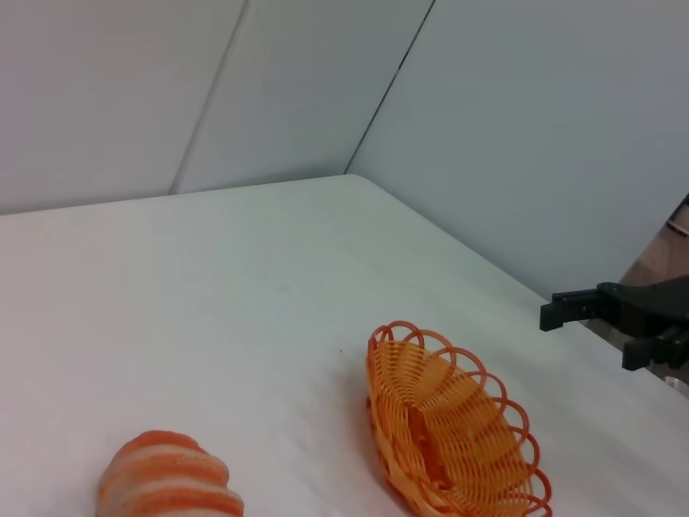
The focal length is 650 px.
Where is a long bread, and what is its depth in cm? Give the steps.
Location: (167, 478)
Edge pixels: (102, 473), (228, 473)
Apparent size = 228 - 102 = 126 px
Actual size: about 5.5 cm
Depth = focal length * actual size / apparent size = 650 * 5.5 / 126 = 28.4 cm
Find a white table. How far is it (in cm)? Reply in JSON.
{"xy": [216, 292], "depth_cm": 50.6}
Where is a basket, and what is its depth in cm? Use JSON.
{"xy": [452, 432], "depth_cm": 46.1}
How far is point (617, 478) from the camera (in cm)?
55.2
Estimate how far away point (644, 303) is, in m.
0.45
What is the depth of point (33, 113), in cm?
43.3
